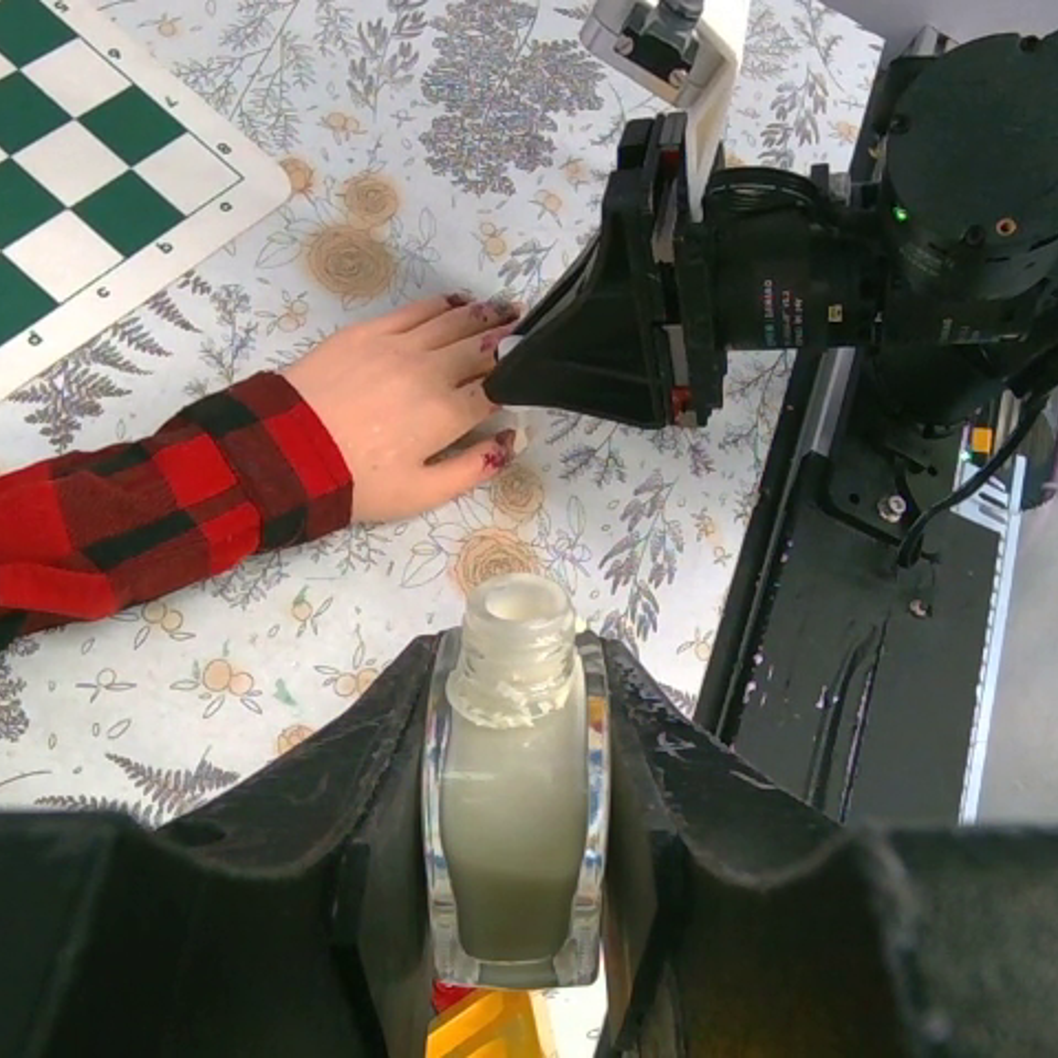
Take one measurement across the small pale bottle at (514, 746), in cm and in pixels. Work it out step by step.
Physical size ≈ 4.8 cm
Opposite edges: (514, 576), (514, 986)
Size in the image = 986 - 576 = 410 px
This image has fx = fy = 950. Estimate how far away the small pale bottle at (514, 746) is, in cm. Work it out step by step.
Distance = focal length × physical size / size in the image = 950 × 4.8 / 410 = 11.1 cm
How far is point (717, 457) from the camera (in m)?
0.49
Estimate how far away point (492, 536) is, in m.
0.44
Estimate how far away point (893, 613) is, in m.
0.48
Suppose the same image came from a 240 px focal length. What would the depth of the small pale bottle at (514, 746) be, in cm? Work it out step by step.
Distance = focal length × physical size / size in the image = 240 × 4.8 / 410 = 2.8 cm
